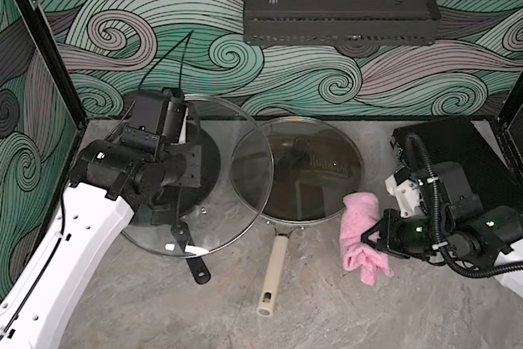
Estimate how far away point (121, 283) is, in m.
0.93
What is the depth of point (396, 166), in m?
1.12
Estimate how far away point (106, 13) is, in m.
1.04
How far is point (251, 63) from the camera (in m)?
1.15
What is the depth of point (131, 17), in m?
1.05
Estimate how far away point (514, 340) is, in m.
0.85
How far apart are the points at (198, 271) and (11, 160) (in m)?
0.49
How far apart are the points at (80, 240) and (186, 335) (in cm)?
49.1
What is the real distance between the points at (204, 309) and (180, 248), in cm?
13.7
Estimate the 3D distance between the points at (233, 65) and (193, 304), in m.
0.59
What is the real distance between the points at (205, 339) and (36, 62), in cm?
75.0
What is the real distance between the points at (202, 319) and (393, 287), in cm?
39.4
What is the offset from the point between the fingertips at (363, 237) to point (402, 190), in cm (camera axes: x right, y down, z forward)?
5.6, -8.8, -4.7
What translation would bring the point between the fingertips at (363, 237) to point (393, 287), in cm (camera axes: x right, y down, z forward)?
8.8, 12.5, 12.8
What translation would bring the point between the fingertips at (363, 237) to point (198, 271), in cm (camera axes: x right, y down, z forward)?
-29.8, 6.7, 3.2
